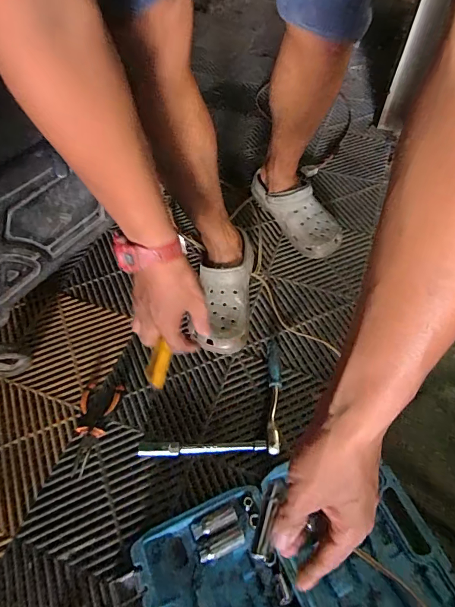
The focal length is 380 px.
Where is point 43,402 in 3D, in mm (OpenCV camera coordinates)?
(-321, 172, 667)

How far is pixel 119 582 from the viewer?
51.4 cm

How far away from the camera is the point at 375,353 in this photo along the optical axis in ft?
0.799

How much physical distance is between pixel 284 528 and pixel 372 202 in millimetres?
837

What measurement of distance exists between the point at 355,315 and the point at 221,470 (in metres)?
0.391

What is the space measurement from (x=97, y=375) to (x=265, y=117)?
94.4cm

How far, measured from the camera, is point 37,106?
28.1 cm

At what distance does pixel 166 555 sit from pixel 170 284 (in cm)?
37.0

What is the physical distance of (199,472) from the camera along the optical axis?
607 millimetres

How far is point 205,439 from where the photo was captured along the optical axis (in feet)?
2.086

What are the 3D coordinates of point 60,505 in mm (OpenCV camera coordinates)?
(-250, 302, 573)

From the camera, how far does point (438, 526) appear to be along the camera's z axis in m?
0.549

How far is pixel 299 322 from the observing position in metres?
0.760

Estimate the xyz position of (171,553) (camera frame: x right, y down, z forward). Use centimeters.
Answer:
(-7.7, 34.1, 52.2)

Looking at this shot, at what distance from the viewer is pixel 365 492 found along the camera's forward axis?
282mm

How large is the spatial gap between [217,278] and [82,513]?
430 millimetres

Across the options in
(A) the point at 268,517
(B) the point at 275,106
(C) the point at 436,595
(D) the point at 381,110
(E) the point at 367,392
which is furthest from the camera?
(D) the point at 381,110

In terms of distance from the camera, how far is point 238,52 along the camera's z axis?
163.1 centimetres

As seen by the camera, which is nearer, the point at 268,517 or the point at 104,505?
the point at 268,517

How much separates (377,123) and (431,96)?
1083 millimetres

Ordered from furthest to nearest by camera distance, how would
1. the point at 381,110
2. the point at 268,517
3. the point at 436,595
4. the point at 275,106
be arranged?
the point at 381,110 → the point at 275,106 → the point at 436,595 → the point at 268,517

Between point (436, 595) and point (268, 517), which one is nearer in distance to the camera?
point (268, 517)
